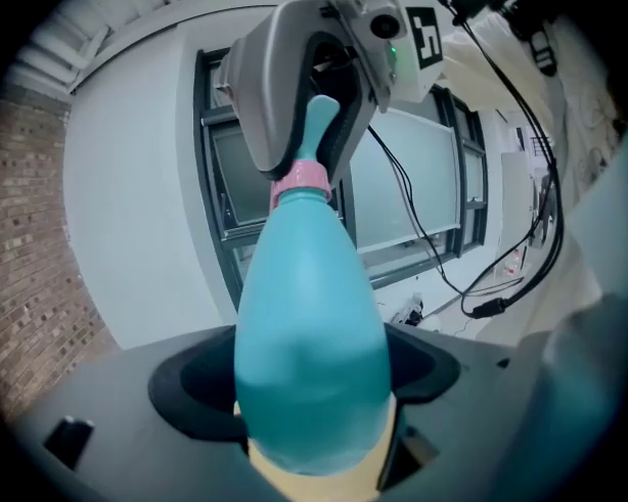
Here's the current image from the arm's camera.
### What distance separates the bottle seen at <311, 337> from the camera?
5.9 centimetres

### How far does the spot at <179, 263> lie from the point of view of this shot?
63.9 centimetres

### I need to know which of the spot at <222, 183> and the spot at <415, 180> is farther from the camera.
the spot at <415, 180>

### Of the spot at <282, 391> and the spot at <438, 302>, which sits deeper in the scene?
the spot at <438, 302>

